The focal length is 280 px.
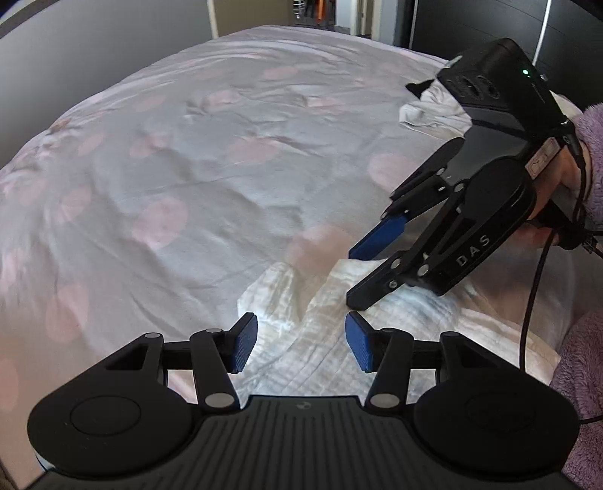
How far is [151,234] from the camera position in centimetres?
26.8

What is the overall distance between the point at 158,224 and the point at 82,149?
33.2cm

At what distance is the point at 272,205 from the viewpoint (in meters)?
0.286

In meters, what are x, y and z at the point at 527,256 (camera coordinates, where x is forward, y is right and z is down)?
(0.249, 0.262, 0.005)

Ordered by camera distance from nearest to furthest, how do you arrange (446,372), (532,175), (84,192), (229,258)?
(446,372) → (532,175) → (229,258) → (84,192)

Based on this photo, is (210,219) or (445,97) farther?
(445,97)

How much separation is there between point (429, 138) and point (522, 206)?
0.296 meters

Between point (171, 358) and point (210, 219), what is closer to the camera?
point (171, 358)

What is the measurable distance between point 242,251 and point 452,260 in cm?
18.2

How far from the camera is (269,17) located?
143.0 centimetres

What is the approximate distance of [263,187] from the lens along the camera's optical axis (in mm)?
301

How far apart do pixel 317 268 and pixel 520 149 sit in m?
0.184

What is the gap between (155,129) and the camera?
1.285 feet

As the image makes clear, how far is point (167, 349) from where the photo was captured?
0.089 m

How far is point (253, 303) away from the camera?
7.62 inches

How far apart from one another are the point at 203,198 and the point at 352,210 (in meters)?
0.162

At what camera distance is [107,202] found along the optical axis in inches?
11.78

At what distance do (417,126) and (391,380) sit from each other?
0.407 metres

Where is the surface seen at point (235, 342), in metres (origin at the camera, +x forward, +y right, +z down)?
(0.103, -0.026, 0.035)

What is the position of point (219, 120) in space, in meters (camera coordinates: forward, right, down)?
(0.387, -0.126, -0.202)

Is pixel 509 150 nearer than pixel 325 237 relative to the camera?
Yes

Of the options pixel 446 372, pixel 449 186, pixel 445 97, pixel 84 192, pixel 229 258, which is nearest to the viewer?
pixel 446 372

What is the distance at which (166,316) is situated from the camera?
0.218m
